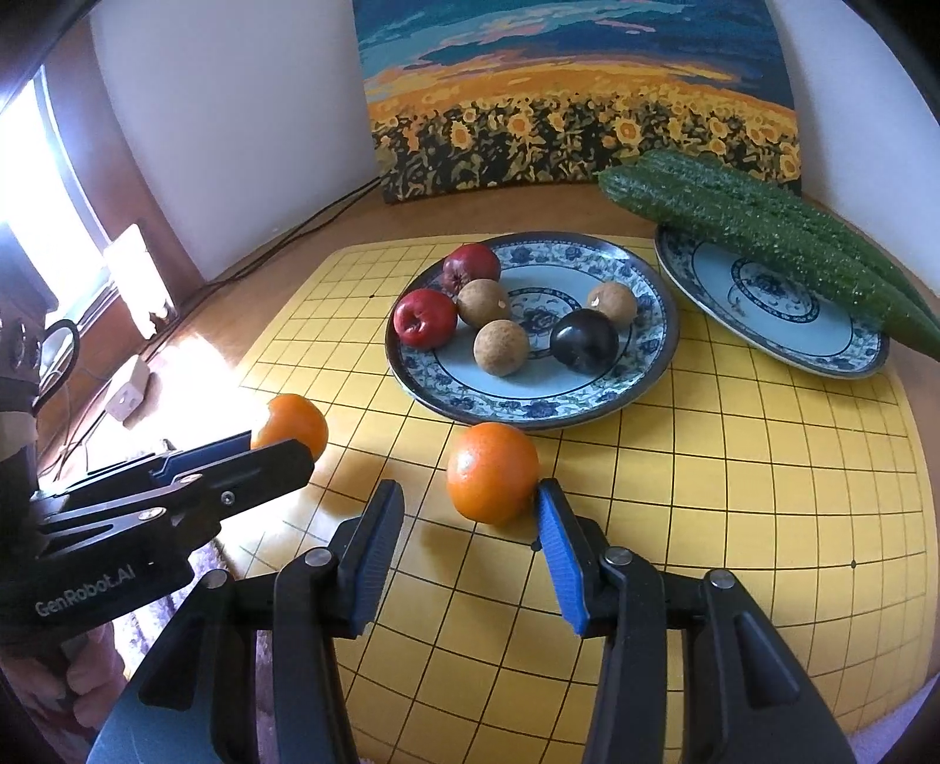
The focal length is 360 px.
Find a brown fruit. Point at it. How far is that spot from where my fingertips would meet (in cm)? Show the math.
Where the fingertips would meet: pixel (473, 494), depth ≈ 12.9 cm
Brown fruit: pixel (500, 346), depth ≈ 14.9 cm
Forward = object depth − fingertip depth = 14.9 − 12.9 = 2.0 cm
Right of the fingertips ≈ 1.1 cm
Down from the fingertips ≈ -5.6 cm
Distance = √(forward² + right² + down²) = √(2.0² + 1.1² + (-5.6)²) = 6.0 cm
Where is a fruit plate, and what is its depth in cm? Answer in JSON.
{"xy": [550, 269], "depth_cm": 20.8}
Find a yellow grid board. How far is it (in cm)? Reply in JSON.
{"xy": [775, 473], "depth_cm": 10.6}
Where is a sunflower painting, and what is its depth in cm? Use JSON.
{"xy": [481, 94], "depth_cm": 27.7}
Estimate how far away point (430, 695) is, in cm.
9.0
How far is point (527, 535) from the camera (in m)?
0.121
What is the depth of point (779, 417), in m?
0.119
